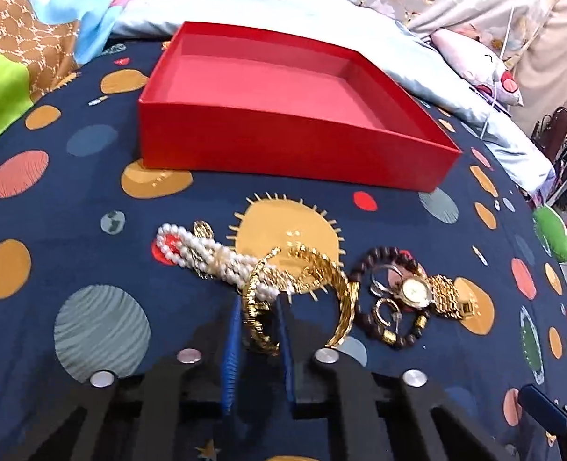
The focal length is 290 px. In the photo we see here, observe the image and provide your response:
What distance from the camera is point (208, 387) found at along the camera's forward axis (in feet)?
0.219

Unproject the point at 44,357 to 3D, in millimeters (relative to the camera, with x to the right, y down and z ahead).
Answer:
(-103, 57, 84)

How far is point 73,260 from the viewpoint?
4.58 inches

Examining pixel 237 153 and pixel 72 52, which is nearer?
pixel 237 153

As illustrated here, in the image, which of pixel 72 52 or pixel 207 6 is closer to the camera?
pixel 72 52

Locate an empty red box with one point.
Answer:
[284,109]

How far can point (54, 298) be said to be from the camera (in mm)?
102

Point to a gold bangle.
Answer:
[331,291]

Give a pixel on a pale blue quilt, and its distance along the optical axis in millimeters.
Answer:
(304, 25), 448 millimeters

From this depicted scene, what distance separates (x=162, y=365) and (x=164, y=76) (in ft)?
0.714

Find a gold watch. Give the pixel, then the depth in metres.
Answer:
(420,290), 0.158 metres

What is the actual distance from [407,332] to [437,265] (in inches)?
2.62

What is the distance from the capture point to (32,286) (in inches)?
3.93

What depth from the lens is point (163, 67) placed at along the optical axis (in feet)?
0.610

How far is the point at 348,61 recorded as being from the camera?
0.352 m

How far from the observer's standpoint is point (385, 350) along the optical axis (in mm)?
138

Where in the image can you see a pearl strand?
[201,252]

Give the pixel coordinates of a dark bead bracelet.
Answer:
(364, 263)

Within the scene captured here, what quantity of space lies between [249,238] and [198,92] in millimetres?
172

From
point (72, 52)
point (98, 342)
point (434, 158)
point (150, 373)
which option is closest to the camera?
point (150, 373)

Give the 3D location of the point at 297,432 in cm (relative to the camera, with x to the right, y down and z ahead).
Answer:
(0.8, 8.6, 10.2)

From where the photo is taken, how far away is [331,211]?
18.9 centimetres
